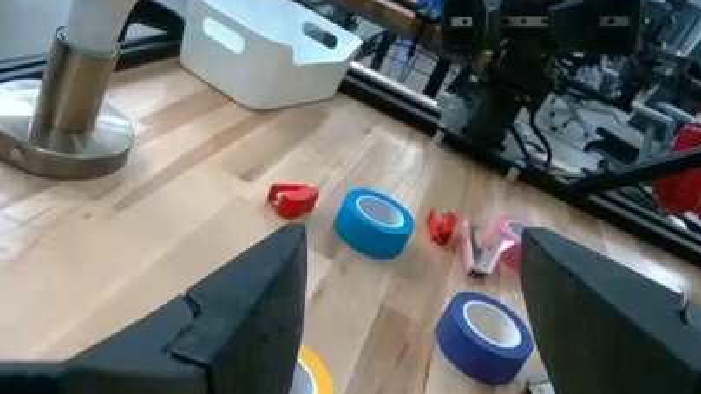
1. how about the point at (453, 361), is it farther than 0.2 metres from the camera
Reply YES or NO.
YES
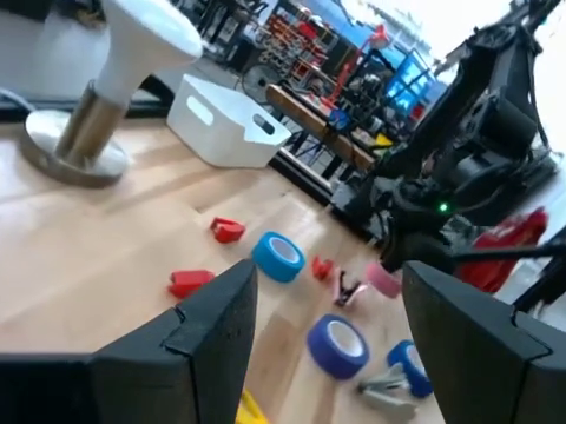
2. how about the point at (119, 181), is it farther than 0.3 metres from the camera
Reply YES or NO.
YES
